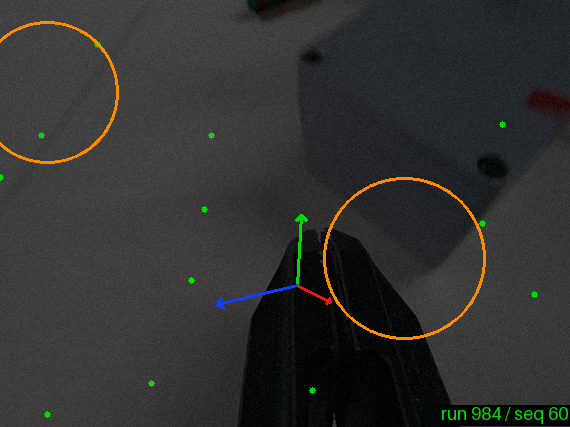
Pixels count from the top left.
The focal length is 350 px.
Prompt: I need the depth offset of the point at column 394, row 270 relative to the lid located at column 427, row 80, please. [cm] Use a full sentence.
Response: Relative to the lid located at column 427, row 80, the point at column 394, row 270 is further back by 3.1 cm.

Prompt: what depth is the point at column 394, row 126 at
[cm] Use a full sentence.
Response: The point at column 394, row 126 sits 9.9 cm from the camera.

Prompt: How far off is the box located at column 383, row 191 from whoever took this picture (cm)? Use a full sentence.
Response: The box located at column 383, row 191 appears at a camera distance of 12.5 cm.

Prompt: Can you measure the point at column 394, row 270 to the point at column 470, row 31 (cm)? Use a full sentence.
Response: The distance separating the point at column 394, row 270 and the point at column 470, row 31 is roughly 8.8 cm.

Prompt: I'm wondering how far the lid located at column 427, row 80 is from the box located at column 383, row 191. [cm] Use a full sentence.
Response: Measured in 3D, the distance from the box located at column 383, row 191 to the lid located at column 427, row 80 is 3.9 cm.

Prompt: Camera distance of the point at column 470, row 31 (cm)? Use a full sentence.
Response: From the viewpoint of this photo, the point at column 470, row 31 is 11.5 cm away.

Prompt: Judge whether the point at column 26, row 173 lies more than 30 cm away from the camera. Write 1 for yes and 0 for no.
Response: 0

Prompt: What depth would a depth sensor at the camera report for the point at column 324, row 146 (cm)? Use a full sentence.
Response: Measured from the camera, the point at column 324, row 146 is 13.5 cm away.

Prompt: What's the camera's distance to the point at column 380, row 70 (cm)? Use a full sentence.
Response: The camera sees the point at column 380, row 70 at a depth of 11.0 cm.

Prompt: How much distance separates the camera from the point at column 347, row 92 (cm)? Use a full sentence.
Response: Along the camera's viewing axis, the point at column 347, row 92 is 10.5 cm out.

